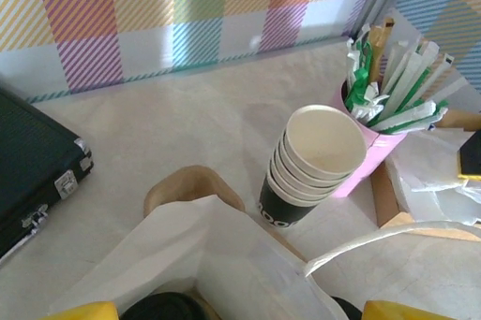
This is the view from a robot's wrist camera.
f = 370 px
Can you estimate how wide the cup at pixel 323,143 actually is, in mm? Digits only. 86
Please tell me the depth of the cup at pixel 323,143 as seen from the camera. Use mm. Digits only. 403
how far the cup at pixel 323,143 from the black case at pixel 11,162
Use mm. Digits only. 358
